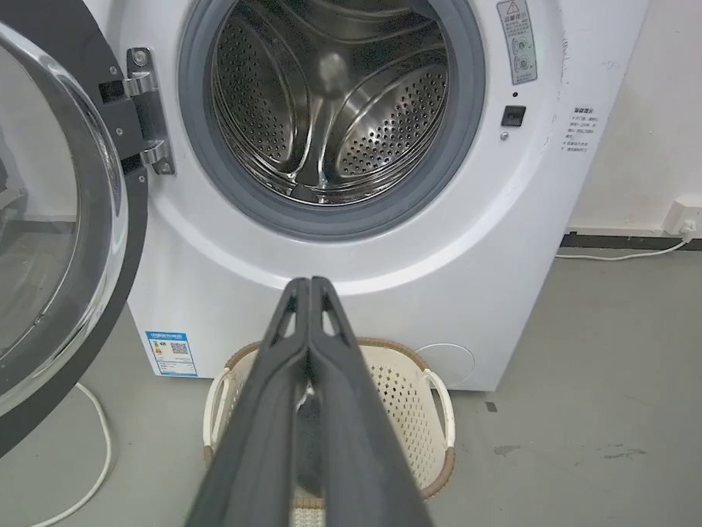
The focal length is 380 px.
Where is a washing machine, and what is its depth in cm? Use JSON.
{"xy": [399, 198], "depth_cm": 47.3}
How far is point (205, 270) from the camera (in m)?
0.53
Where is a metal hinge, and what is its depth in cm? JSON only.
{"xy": [142, 91], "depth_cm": 40.2}
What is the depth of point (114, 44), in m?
0.39
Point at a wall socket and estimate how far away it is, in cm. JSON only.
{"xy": [692, 210], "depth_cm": 94.5}
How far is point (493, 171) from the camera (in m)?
0.44
